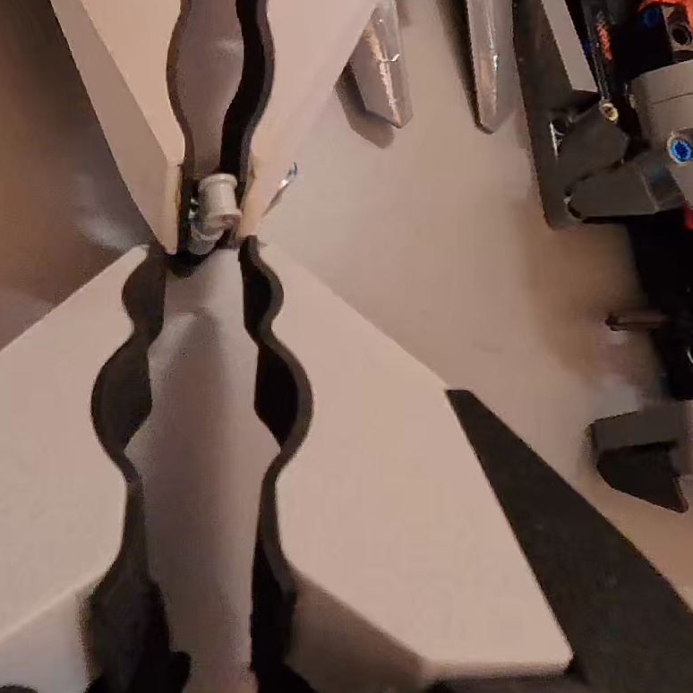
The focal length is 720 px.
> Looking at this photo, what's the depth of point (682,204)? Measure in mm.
184 mm
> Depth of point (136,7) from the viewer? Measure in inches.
4.4 in
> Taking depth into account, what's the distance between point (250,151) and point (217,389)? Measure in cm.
5.7 cm
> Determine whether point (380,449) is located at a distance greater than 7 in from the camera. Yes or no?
no
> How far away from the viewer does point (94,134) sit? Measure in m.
0.163 m
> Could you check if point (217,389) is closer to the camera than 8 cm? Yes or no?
no
